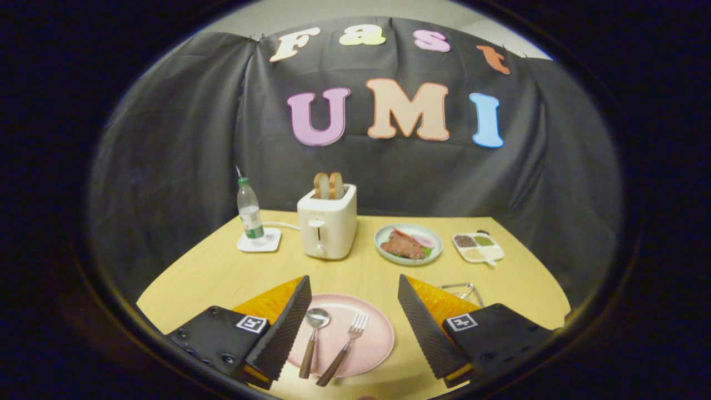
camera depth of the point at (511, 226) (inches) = 28
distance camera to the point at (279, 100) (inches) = 26
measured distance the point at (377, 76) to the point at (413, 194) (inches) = 24
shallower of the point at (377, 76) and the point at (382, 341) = point at (382, 341)
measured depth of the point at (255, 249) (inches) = 18
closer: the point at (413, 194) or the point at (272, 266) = point at (272, 266)
